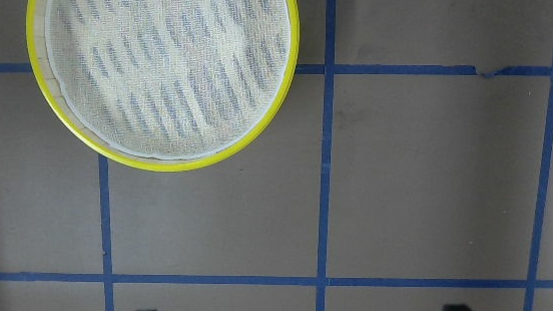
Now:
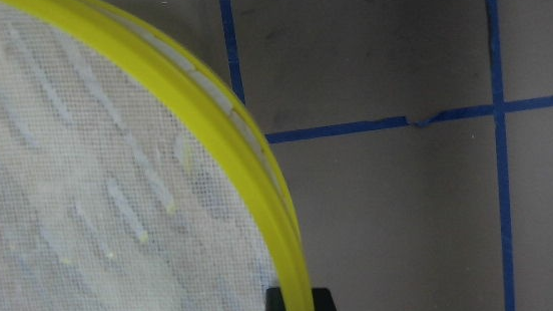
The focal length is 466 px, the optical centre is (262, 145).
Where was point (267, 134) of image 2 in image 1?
[350, 65]
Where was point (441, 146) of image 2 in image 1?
[501, 98]
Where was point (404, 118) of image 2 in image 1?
[473, 68]
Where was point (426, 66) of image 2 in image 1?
[500, 24]
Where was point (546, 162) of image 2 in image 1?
out of view
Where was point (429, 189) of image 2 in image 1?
[484, 135]
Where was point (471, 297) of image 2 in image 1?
[503, 238]
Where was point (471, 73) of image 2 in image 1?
[538, 36]
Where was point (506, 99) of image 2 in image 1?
out of view
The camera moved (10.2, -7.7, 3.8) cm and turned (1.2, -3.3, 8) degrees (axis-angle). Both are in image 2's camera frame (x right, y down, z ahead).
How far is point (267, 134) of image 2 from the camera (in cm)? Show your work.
Same point in image 1: (350, 65)
Lens distortion: small
Without the rotation = (350, 65) rotated by (-1.2, 3.3, -8) degrees = (366, 61)
Shift in x = 366 - 267 = 99 px
Pixels from centre = 366 - 262 = 104 px
Depth = (focal length · move right - pixels from centre · move ahead) / shift = (466 · 10.2 - 104 · 3.8) / 99 = (4753.2 - 395.2) / 99 = 4358 / 99 = 44.0 cm
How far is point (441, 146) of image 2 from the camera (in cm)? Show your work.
Same point in image 1: (501, 98)
Lens distortion: small
Without the rotation = (501, 98) rotated by (-1.2, 3.3, -8) degrees = (527, 71)
Shift in x = 527 - 441 = 86 px
Pixels from centre = 527 - 262 = 265 px
Depth = (focal length · move right - pixels from centre · move ahead) / shift = (466 · 10.2 - 265 · 3.8) / 86 = (4753.2 - 1007) / 86 = 3746.2 / 86 = 43.6 cm
